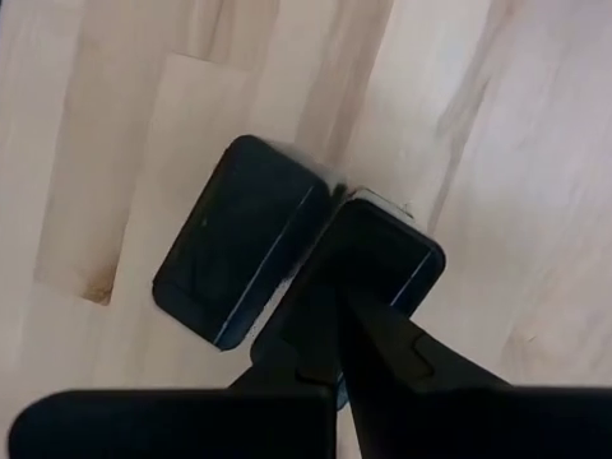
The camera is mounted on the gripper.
**Question:** How far does the camera sit from the spot at pixel (298,115) in cm? Use a full sentence.
**Answer:** From the viewpoint of this photo, the spot at pixel (298,115) is 17.8 cm away.

**Question:** How far does the camera sit from the spot at pixel (245,18) in cm? Use a full sentence.
**Answer:** From the viewpoint of this photo, the spot at pixel (245,18) is 17.6 cm away.

**Question:** How far does the camera sit from the spot at pixel (278,286) in cm? Use a full sentence.
**Answer:** From the viewpoint of this photo, the spot at pixel (278,286) is 10.8 cm away.

**Question:** How far does the camera sit from the spot at pixel (149,372) in cm? Use a full sentence.
**Answer:** From the viewpoint of this photo, the spot at pixel (149,372) is 20.6 cm away.

**Question:** How far does the camera sit from the spot at pixel (263,245) in cm? Use a full sentence.
**Answer:** From the viewpoint of this photo, the spot at pixel (263,245) is 10.3 cm away.

**Question:** How far does the camera sit from the spot at pixel (305,218) in cm? Use a full sentence.
**Answer:** From the viewpoint of this photo, the spot at pixel (305,218) is 10.3 cm away.

